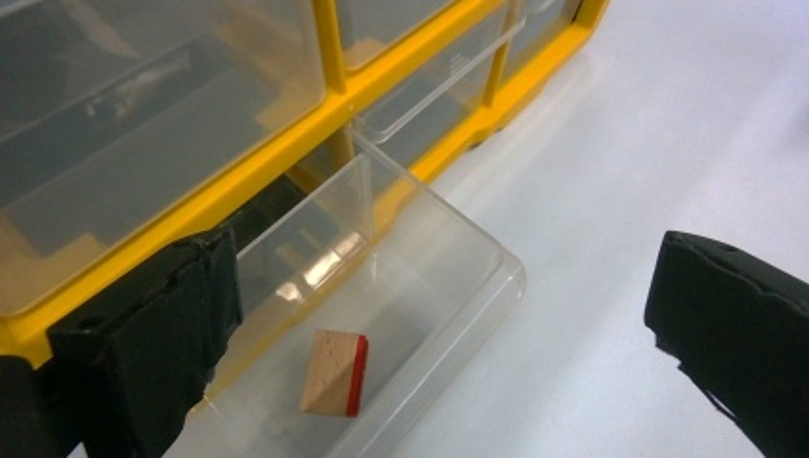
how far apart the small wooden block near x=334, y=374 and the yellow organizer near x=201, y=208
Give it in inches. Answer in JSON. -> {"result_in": 3.7}
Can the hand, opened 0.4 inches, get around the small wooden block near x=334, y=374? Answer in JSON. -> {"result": false}
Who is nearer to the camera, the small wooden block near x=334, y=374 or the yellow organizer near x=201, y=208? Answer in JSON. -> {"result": "yellow organizer"}
